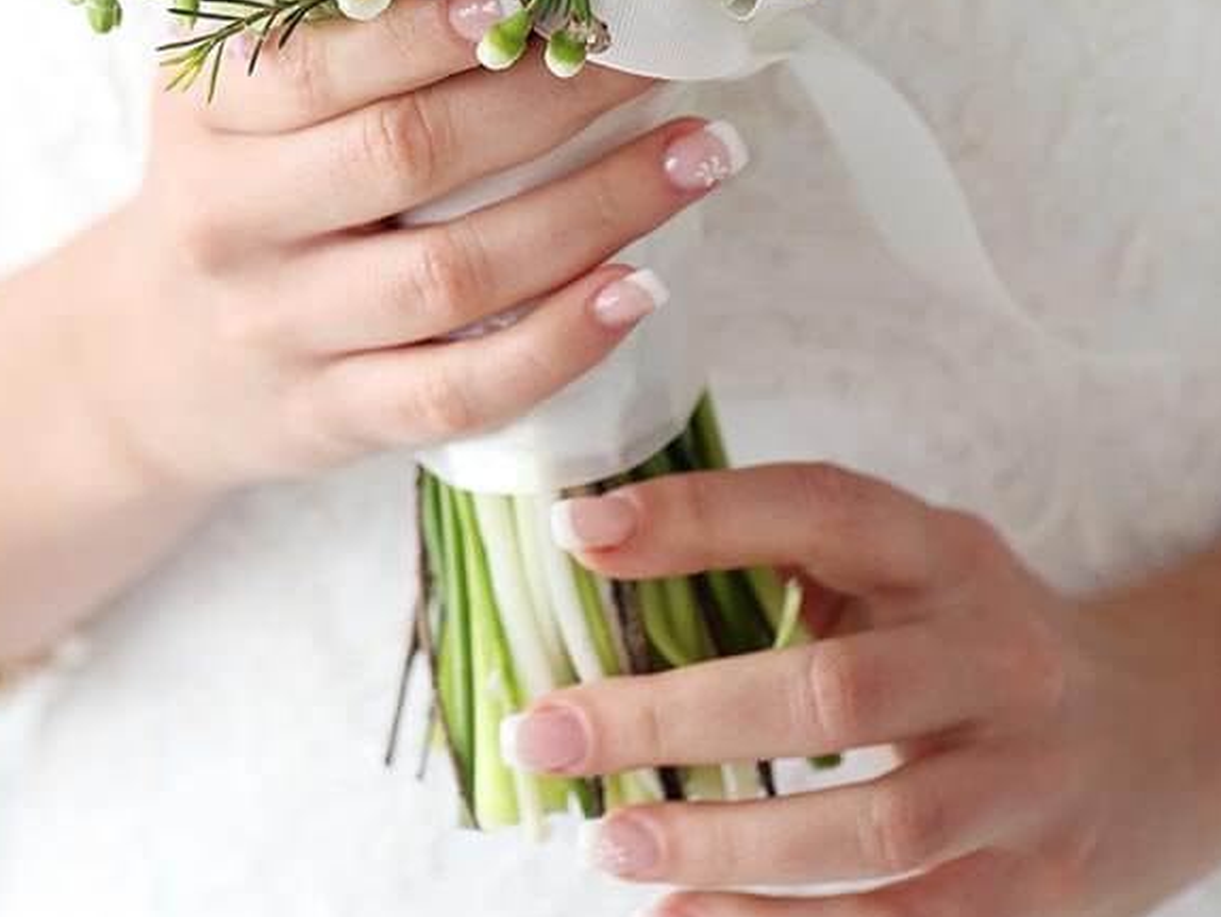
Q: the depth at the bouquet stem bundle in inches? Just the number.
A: 31.1
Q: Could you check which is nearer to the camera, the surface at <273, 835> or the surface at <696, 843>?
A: surface at <696, 843>
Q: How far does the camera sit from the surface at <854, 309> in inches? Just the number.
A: 35.6
